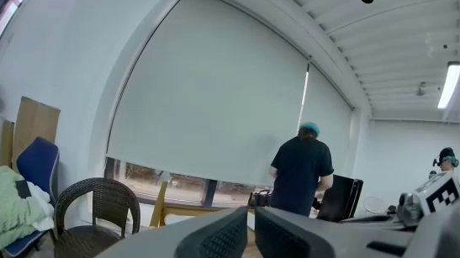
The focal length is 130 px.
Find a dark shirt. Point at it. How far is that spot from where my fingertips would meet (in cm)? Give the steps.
Where the fingertips would meet: at (257, 202), depth: about 11.0 cm
Dark shirt: at (301, 160), depth: about 90.0 cm
Ahead = object depth - fingertip depth = 90.0 - 11.0 = 79.0 cm
Right of the fingertips: about 38.0 cm
Down from the fingertips: about 7.0 cm
Distance = sqrt(ahead^2 + right^2 + down^2) = sqrt(79.0^2 + 38.0^2 + 7.0^2) = 87.9 cm
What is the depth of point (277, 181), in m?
1.024
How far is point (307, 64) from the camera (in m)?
1.544
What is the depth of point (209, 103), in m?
0.990
